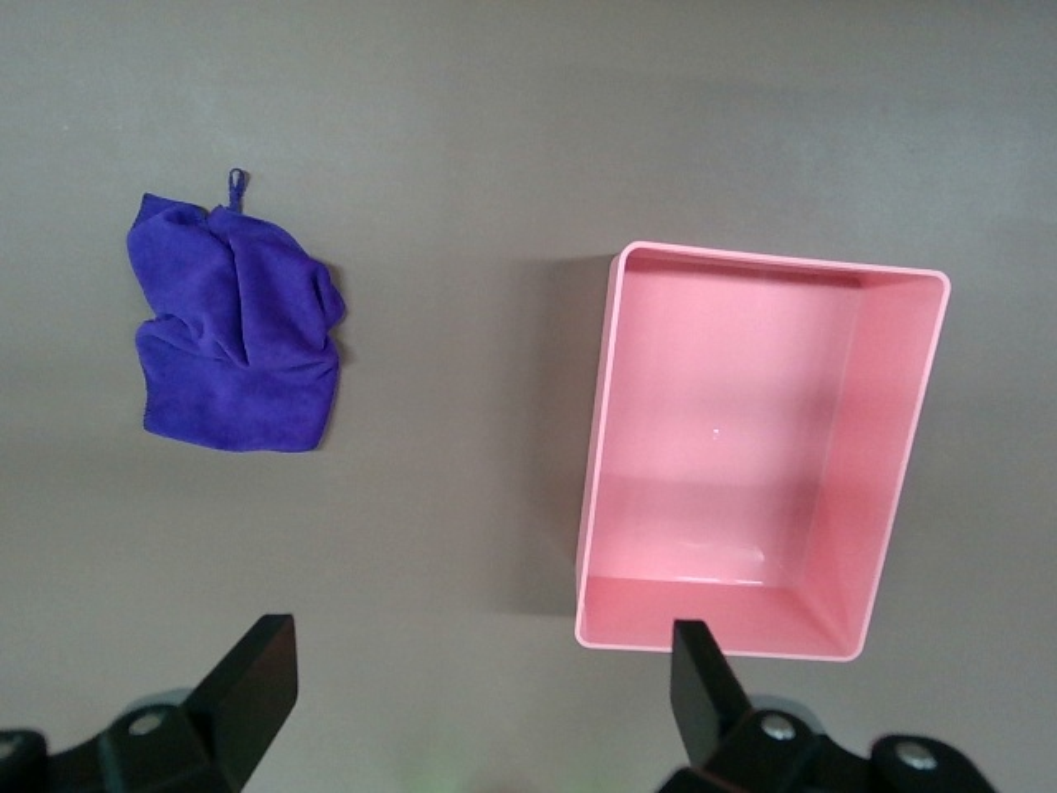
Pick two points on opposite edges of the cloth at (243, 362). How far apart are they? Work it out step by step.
Actual size ≈ 21.0 cm
Edge pixels: (229, 203), (251, 449)
Size in pixels = √((251 − 229)² + (449 − 203)²) = 247 px
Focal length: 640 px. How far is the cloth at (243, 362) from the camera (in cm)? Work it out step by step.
Distance = focal length × actual size / size in pixels = 640 × 21.0 / 247 = 54.4 cm
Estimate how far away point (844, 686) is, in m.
0.660
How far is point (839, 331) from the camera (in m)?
0.563
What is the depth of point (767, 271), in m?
0.548
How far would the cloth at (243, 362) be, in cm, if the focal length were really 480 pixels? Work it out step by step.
Distance = focal length × actual size / size in pixels = 480 × 21.0 / 247 = 40.8 cm
